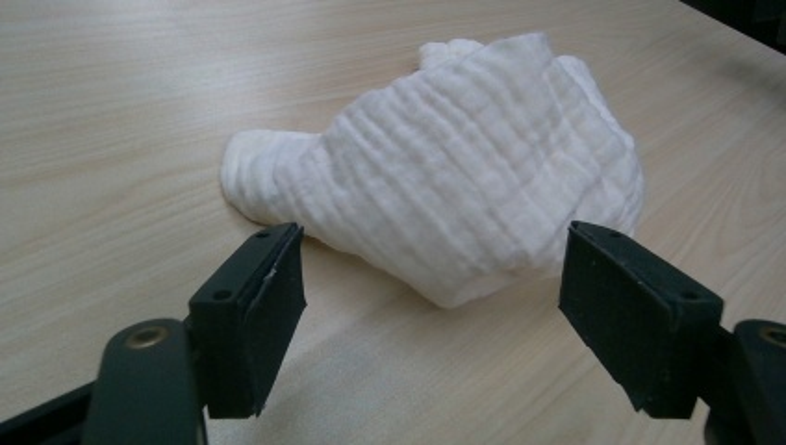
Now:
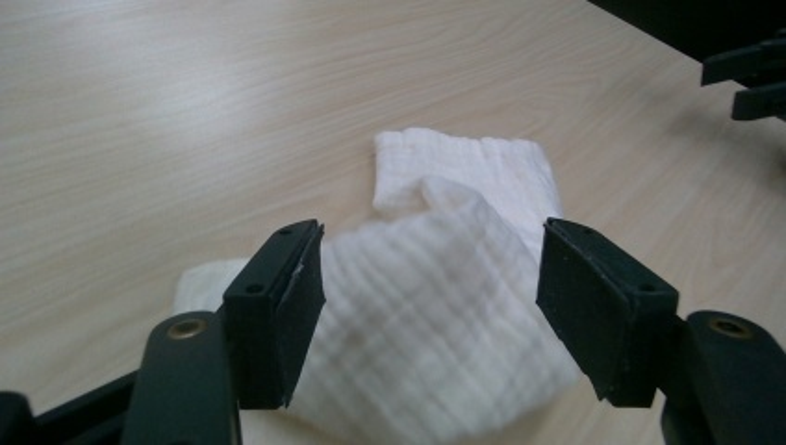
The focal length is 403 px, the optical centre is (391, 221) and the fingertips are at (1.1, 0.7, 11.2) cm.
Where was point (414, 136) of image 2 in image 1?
[460, 45]
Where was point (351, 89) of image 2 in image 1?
[393, 16]
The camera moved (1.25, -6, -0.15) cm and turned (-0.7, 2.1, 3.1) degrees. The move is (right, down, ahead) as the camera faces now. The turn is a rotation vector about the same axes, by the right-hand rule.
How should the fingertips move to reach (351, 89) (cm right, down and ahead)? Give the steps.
Same point in image 1: (393, 16)
Lens distortion: small
Corrected for the turn = (393, 16) rotated by (0.7, -2.1, -3.1) degrees = (367, 10)
Parallax in y = 10 - 89 = -79 px
Pixels from centre = 10 - 221 = -211 px
Depth = (focal length × move down - pixels from centre × move ahead) / parallax = (403 × (-6) - (-211) × (-0.15)) / (-79) = (-2418 - 31.65) / (-79) = -2449.65 / (-79) = 31.0 cm
Right of the camera = (x - centre x) × depth / focal length = (351 - 391) × 31.0 / 403 = -3.1 cm
Down from the camera = (y - centre y) × depth / focal length = (89 - 221) × 31.0 / 403 = -10.2 cm
From the fingertips = (right, down, depth) - fingertips = (-3.1, -10.2, 31.0) - (1.1, 0.7, 11.2) = (-4.2, -10.9, 19.8) cm
Between the fingers? no
